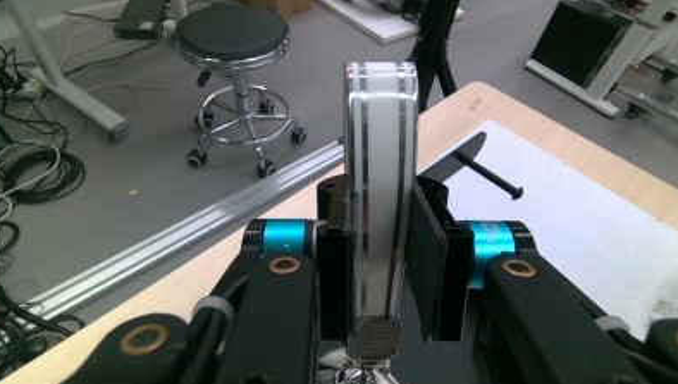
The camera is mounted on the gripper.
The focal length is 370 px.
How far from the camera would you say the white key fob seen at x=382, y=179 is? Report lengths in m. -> 0.090 meters
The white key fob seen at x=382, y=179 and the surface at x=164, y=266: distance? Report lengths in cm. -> 108.2 centimeters
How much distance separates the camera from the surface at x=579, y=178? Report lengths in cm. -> 50.8 centimeters
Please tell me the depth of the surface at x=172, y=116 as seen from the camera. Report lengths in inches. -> 56.2 inches
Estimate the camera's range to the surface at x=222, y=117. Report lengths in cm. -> 139.9 centimeters
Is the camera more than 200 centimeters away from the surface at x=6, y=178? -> nope
